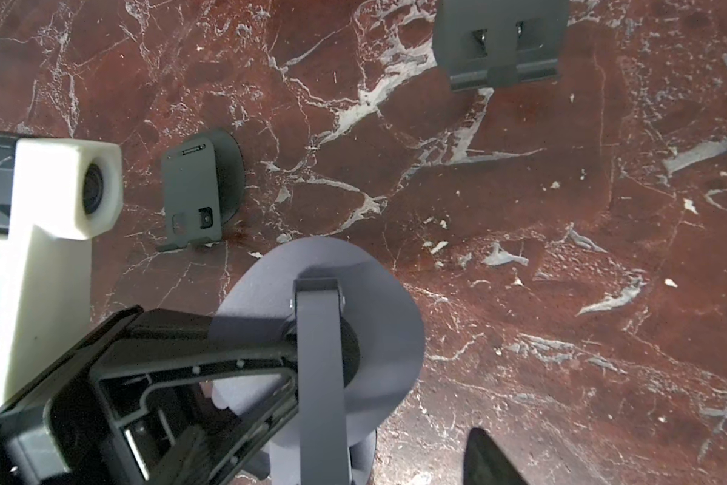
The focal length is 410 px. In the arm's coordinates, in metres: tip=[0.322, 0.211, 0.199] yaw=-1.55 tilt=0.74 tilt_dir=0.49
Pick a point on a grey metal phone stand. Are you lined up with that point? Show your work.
Grey metal phone stand: at (501, 20)
Spot straight below the gripper: (409, 383)
Gap right in the image ≈ 0.046 m
Gap up in the image ≈ 0.172 m
Image right, in the arm's axes = (cos(yaw), sin(yaw)) = (cos(-1.55), sin(-1.55)) = (0.021, -1.000)
Image up, in the arm's axes = (-sin(yaw), cos(yaw)) = (1.000, 0.021)
Move = gap right * image right + gap up * image up = 0.046 * (0.021, -1.000) + 0.172 * (1.000, 0.021) = (0.173, -0.042) m
Goal = tip + move = (0.322, 0.211) + (0.173, -0.042) = (0.495, 0.169) m
Length of the move = sqrt(0.173^2 + (-0.042)^2) = 0.178 m
Lined up (within 0.02 m)? 0.178 >= 0.02, so no
